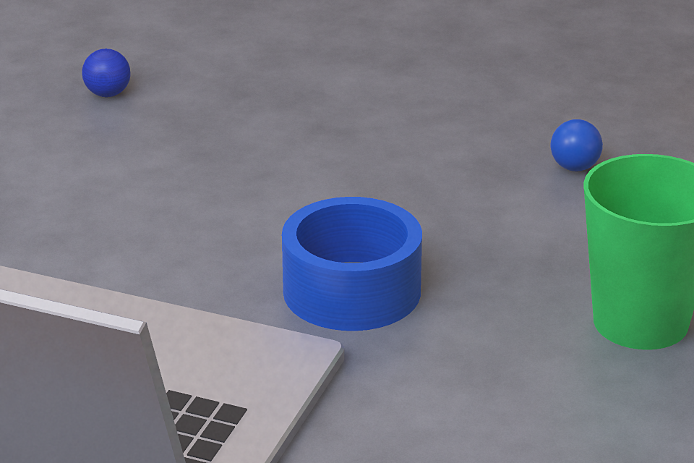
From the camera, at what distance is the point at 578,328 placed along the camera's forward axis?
122.8 centimetres

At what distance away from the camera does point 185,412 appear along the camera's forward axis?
3.708 ft

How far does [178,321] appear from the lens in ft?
3.98

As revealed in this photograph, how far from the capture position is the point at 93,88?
4.903 ft

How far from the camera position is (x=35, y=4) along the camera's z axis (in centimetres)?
166.6

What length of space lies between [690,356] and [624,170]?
0.13m

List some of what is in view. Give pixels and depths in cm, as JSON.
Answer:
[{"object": "ball", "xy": [105, 72], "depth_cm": 148.6}, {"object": "cup", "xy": [641, 253], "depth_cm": 115.7}]

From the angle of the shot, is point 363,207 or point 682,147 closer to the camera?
point 363,207

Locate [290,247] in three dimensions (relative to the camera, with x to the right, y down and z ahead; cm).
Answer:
(-3.8, 1.1, 122.5)

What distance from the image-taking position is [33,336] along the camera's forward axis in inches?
35.77

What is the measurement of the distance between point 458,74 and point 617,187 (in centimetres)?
35.3

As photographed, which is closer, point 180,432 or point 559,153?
point 180,432

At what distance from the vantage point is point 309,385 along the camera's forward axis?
115.4 cm

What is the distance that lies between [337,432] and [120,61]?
48.2cm

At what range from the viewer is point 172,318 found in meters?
1.22

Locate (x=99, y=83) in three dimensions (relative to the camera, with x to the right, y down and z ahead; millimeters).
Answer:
(-202, -121, 1489)

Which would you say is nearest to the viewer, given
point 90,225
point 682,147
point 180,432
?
point 180,432

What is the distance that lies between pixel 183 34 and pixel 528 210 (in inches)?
16.16
